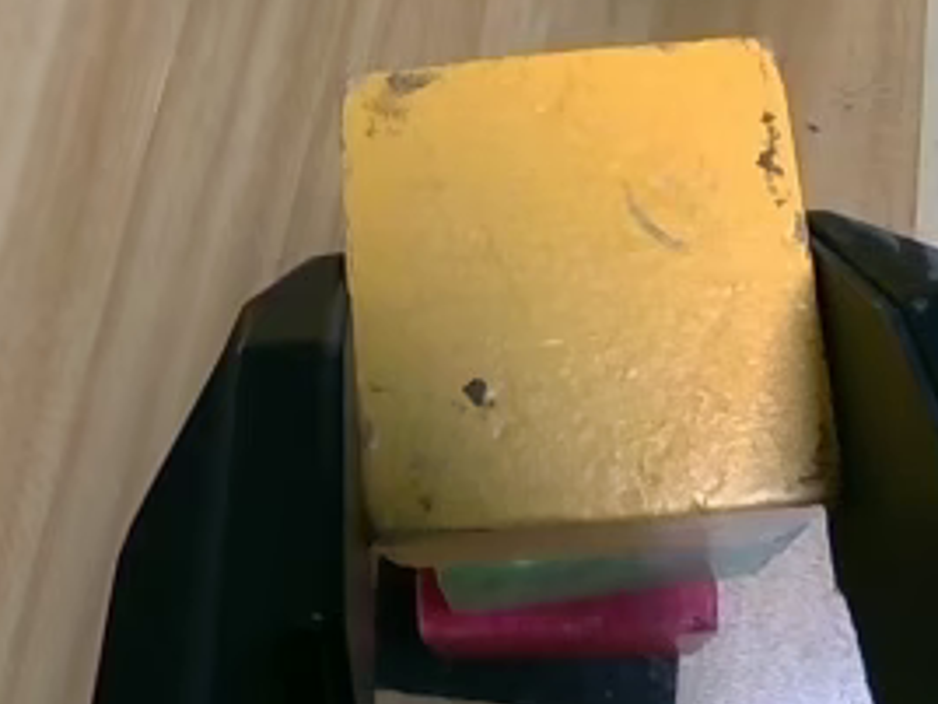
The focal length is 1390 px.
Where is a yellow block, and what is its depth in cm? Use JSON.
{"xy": [579, 288], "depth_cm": 11.7}
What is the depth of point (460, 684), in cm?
21.2
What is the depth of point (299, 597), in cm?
8.6
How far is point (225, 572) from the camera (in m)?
0.09
